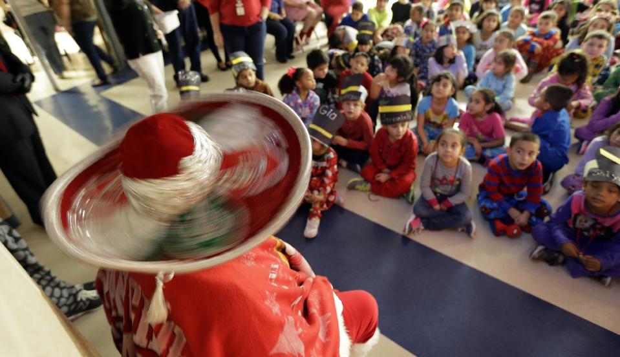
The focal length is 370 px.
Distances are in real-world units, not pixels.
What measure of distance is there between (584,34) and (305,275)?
14.3 ft

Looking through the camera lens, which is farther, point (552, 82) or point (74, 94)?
point (74, 94)

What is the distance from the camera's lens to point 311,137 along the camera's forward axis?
2412 mm

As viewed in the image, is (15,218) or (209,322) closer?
(209,322)

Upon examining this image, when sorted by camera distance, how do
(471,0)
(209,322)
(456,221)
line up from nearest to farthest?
(209,322) → (456,221) → (471,0)

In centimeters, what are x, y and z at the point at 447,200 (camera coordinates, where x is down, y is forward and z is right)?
(15, 241, 90)

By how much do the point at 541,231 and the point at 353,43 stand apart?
2.82 meters

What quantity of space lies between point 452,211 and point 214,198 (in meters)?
1.98

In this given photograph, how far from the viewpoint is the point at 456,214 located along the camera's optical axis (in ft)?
7.84

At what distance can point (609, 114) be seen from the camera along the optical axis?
282 cm

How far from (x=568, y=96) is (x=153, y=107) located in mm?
3431

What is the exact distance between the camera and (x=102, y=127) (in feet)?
12.1

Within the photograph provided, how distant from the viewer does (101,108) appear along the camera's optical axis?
4.01 metres

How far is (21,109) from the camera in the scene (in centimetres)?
198

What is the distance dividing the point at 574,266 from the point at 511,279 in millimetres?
347

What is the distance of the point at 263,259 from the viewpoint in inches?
37.2

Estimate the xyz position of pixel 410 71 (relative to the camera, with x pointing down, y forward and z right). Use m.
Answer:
(-0.92, 3.19, 0.87)

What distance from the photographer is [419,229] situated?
2436 millimetres

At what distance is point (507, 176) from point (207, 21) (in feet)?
13.6

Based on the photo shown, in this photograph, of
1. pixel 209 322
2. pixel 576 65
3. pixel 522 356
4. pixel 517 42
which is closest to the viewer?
pixel 209 322

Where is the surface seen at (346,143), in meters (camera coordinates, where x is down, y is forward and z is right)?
(-0.28, 2.93, 0.29)

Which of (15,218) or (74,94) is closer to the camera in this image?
(15,218)

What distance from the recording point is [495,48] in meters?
3.83
